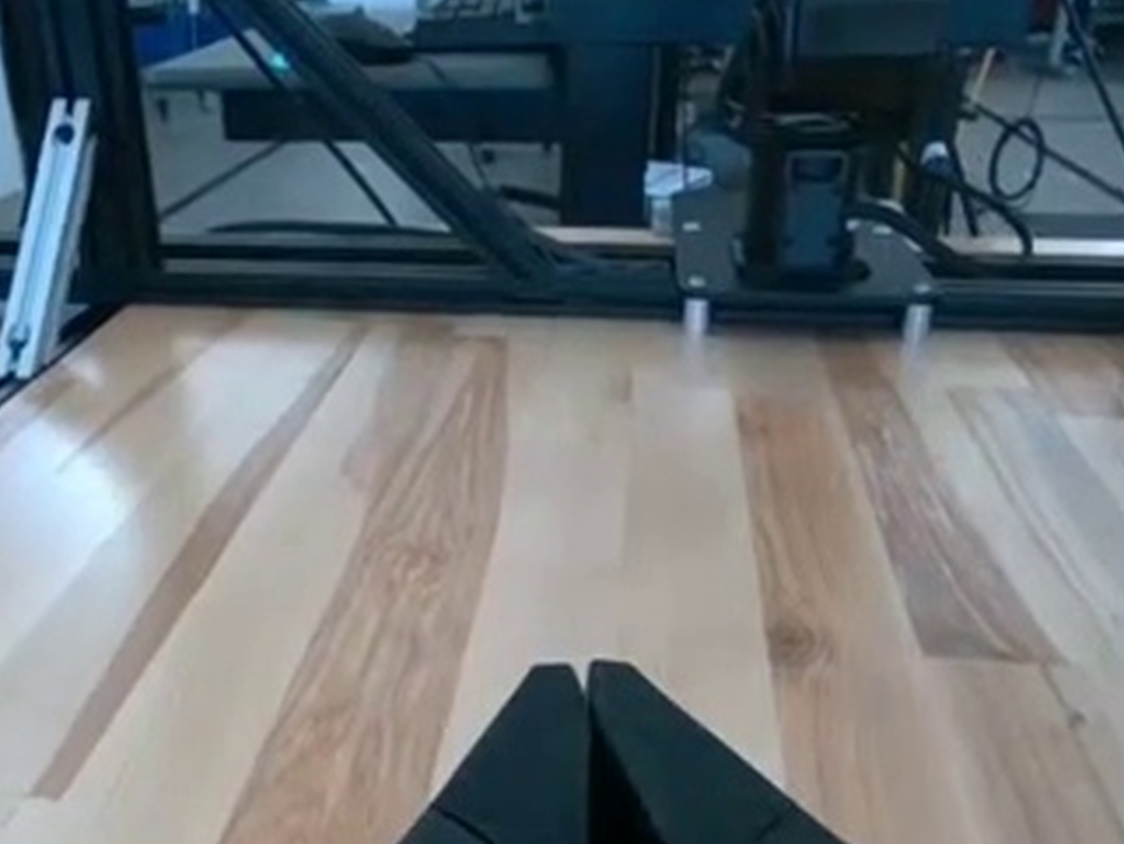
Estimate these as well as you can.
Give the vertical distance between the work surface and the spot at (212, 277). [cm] 1.5 centimetres
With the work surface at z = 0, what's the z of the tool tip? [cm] 12.5 centimetres
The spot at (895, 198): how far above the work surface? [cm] 5.9 centimetres
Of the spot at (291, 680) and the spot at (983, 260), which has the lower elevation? The spot at (291, 680)
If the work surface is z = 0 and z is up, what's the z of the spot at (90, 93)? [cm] 11.3 centimetres
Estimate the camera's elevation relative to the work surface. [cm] 19.4 centimetres
